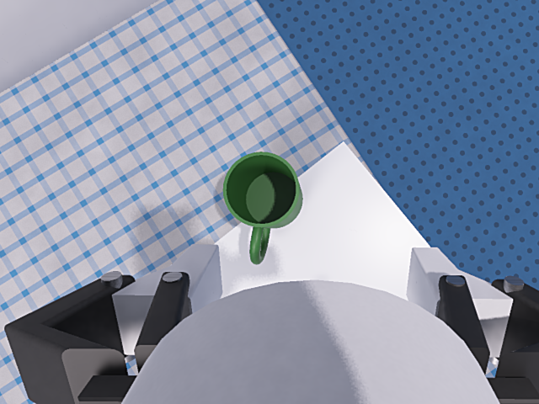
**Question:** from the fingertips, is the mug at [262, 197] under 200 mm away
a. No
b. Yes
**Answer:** a

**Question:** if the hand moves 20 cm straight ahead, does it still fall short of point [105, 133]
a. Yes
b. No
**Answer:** a

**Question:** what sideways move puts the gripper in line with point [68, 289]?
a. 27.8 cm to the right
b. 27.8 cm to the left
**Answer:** b

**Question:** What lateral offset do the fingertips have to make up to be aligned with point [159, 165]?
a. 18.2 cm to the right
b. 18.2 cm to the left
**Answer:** b

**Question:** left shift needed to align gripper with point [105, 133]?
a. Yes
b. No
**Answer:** a

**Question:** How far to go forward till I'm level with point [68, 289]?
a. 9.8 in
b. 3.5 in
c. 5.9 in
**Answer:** a

